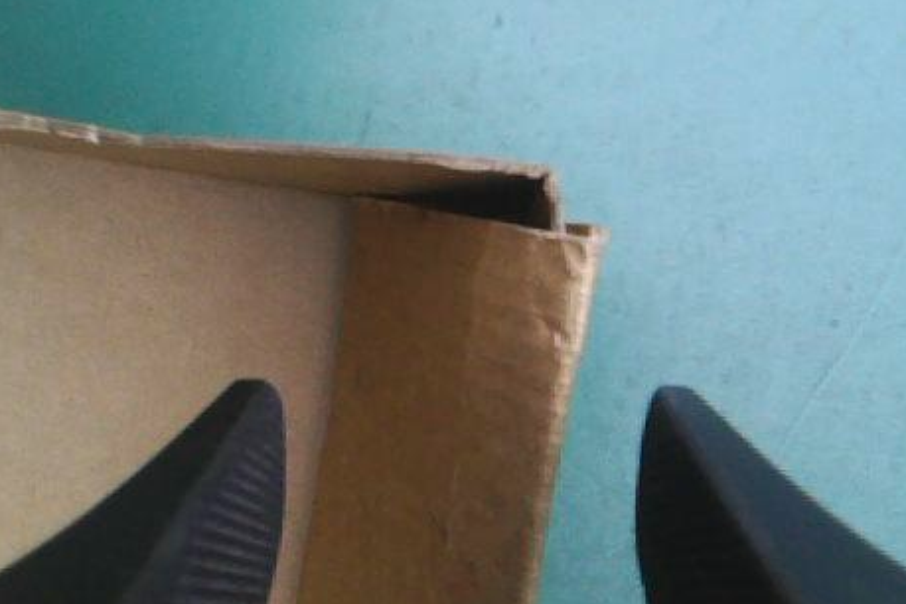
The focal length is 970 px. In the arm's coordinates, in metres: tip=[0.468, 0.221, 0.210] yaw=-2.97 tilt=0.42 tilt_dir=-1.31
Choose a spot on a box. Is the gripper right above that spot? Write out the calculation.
Box: pixel (48, 287)
Going straight down, the gripper lands at: (466, 414)
Gap right in the image ≈ -0.103 m
Gap up in the image ≈ 0.015 m
Image right, in the arm's axes = (cos(yaw), sin(yaw)) = (cos(-2.97), sin(-2.97)) = (-0.985, -0.171)
Image up, in the arm's axes = (-sin(yaw), cos(yaw)) = (0.171, -0.985)
Move = gap right × image right + gap up × image up = -0.103 × (-0.985, -0.171) + 0.015 × (0.171, -0.985) = (0.104, 0.003) m
Target = tip + move = (0.468, 0.221) + (0.104, 0.003) = (0.572, 0.224) m
Distance to move = √(0.104² + 0.003²) = 0.104 m
Lined up (within 0.02 m)? 0.104 ≥ 0.02, so no
